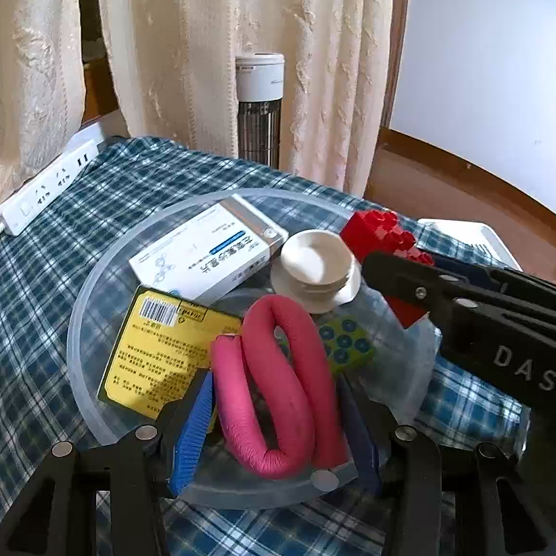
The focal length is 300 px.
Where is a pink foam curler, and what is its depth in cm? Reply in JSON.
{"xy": [298, 392], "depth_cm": 10.2}
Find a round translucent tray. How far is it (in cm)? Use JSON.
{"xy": [397, 375], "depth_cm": 17.1}
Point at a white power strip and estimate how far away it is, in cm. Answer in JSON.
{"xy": [34, 197], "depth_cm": 27.3}
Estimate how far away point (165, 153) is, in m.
0.362
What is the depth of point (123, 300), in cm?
19.3
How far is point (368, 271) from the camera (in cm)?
13.5
